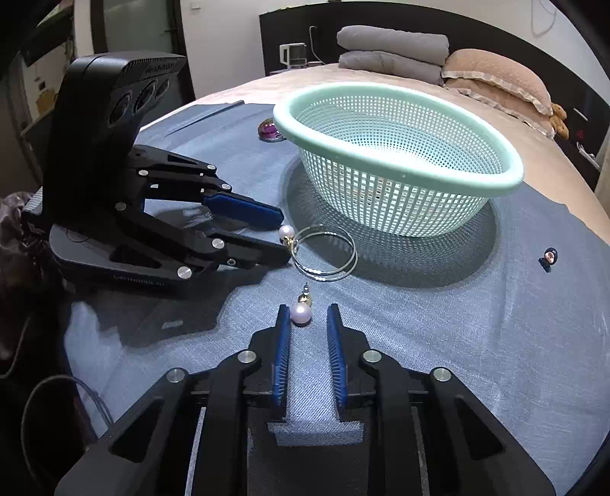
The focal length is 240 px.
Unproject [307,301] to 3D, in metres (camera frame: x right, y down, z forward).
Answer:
(0.002, 0.027, 0.129)

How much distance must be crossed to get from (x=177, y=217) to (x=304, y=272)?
127 mm

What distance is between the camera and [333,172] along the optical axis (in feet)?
0.432

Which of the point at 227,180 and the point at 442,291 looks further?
the point at 227,180

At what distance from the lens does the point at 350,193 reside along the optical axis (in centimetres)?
13.8

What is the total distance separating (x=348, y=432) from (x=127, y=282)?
4.57 inches

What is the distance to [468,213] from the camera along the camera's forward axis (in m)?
0.120

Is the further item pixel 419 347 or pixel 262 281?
pixel 262 281

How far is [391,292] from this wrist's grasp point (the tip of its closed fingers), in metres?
0.053

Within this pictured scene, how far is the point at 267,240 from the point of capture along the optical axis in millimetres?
166

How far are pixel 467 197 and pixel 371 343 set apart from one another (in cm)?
9.4

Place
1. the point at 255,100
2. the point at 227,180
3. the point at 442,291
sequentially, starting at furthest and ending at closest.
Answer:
the point at 255,100 > the point at 227,180 > the point at 442,291

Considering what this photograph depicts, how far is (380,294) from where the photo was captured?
0.428ft

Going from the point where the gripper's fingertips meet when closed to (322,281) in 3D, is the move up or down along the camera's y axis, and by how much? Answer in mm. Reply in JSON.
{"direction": "up", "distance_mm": 20}

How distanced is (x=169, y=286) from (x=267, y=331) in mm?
47

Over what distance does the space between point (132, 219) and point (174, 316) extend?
0.066 m

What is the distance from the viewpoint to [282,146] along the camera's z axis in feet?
0.846

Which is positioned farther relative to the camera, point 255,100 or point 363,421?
point 255,100

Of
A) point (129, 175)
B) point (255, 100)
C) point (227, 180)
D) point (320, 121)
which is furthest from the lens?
point (255, 100)

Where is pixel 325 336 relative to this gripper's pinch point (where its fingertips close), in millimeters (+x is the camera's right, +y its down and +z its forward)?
(10, 6, -13)

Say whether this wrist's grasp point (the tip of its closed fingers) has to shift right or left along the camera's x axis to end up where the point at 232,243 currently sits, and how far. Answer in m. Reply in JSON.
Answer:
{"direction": "left", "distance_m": 0.040}

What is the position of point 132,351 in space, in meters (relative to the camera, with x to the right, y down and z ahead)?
(-0.106, 0.061, 0.107)

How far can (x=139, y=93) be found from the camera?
0.061m

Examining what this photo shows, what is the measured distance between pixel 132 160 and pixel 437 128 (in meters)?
0.282

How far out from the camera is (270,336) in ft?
0.313

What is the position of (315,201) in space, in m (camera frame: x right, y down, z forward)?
(0.010, -0.042, 0.188)

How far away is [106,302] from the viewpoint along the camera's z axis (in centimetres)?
13.0
